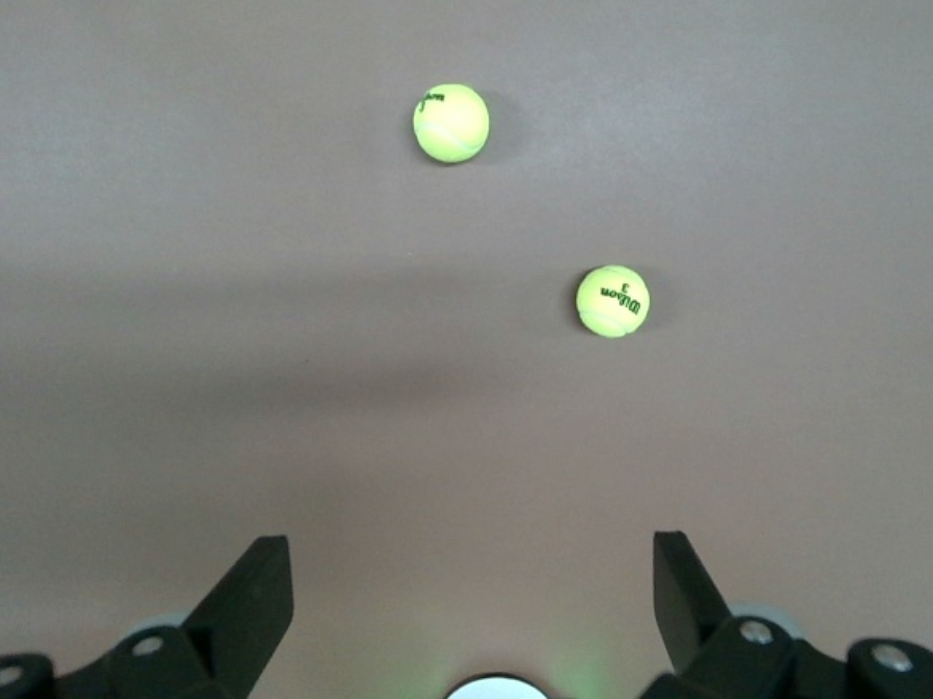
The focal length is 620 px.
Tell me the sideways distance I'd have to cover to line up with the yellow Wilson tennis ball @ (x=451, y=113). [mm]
Left 38 mm.
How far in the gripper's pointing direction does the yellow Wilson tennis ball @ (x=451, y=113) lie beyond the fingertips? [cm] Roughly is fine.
~39 cm.
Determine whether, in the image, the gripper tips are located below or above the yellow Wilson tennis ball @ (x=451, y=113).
Below.
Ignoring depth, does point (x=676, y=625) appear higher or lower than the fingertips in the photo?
Lower.
